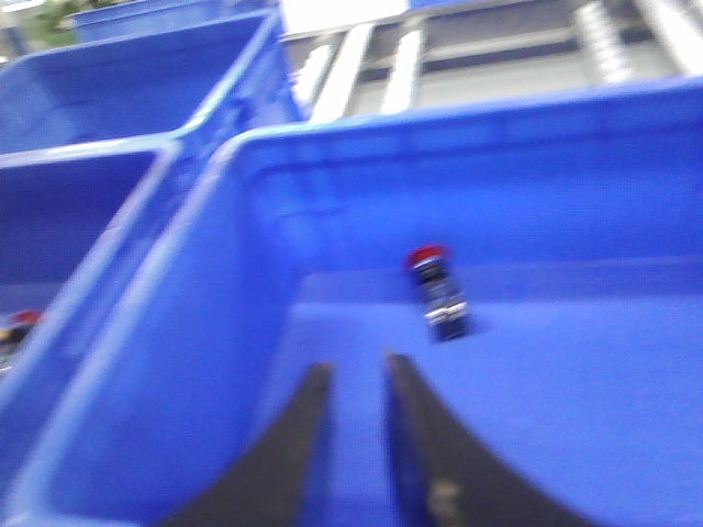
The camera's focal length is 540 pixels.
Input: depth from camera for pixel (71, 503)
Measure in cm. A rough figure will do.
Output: About 25 cm.
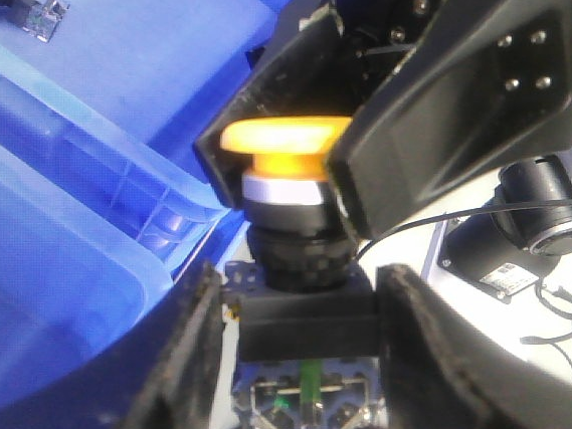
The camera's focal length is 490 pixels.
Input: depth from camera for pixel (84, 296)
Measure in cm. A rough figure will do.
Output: About 31 cm.
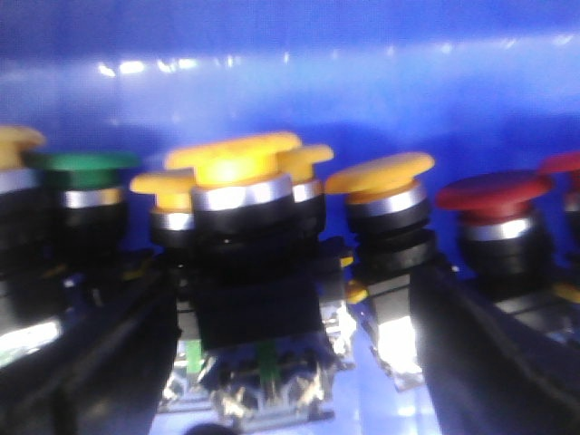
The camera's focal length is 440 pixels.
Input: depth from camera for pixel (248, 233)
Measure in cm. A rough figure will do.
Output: About 12 cm.
